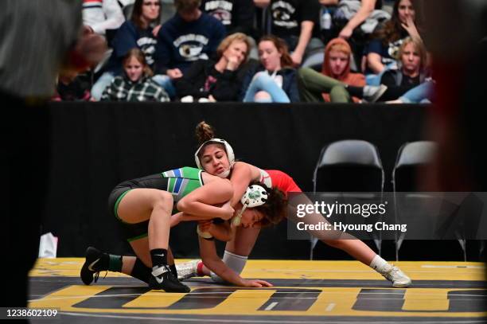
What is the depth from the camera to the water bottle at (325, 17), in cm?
1942.2
